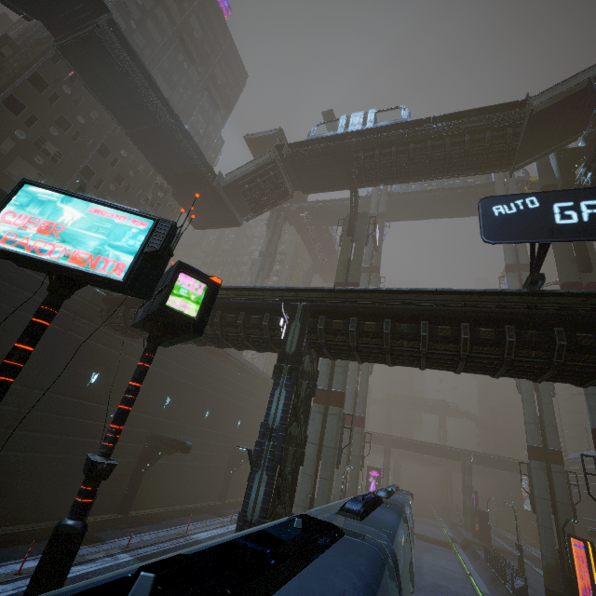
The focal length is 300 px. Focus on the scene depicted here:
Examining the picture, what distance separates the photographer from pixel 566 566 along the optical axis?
2062 centimetres

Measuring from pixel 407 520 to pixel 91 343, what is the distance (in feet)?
72.4

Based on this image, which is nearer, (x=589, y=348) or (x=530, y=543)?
(x=589, y=348)

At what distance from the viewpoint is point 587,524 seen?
39.7 meters

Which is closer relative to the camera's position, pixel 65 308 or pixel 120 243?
pixel 120 243

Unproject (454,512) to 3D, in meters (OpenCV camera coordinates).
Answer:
(40.97, 56.05, 77.81)

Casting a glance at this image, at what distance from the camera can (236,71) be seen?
4950 centimetres

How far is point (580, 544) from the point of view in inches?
1588

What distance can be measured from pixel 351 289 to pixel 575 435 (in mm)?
94656

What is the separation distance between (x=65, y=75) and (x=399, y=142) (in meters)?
27.3

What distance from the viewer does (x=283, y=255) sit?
2773 inches

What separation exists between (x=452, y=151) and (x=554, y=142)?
859cm

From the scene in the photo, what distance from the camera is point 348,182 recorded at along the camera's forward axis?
27.2 metres

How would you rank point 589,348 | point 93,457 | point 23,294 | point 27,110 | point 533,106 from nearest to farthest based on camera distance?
point 93,457 < point 589,348 < point 23,294 < point 533,106 < point 27,110

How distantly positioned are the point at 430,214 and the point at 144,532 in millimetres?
48050

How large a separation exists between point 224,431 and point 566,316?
96.1 feet

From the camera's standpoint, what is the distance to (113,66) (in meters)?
20.3

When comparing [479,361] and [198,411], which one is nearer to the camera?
[479,361]

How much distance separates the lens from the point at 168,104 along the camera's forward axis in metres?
22.8

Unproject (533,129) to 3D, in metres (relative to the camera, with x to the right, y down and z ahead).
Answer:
(17.10, -12.22, 21.67)

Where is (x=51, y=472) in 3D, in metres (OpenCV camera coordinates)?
(-13.10, 9.29, 15.85)

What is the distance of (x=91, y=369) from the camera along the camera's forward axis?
58.4 ft

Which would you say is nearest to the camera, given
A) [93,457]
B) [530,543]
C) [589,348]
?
[93,457]
